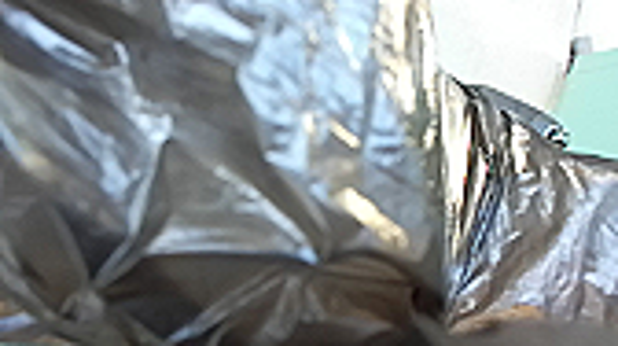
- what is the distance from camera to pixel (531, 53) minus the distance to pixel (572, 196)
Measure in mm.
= 930
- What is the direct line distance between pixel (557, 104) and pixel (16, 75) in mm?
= 1324
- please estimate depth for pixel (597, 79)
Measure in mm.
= 973
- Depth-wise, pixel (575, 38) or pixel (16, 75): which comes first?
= pixel (16, 75)
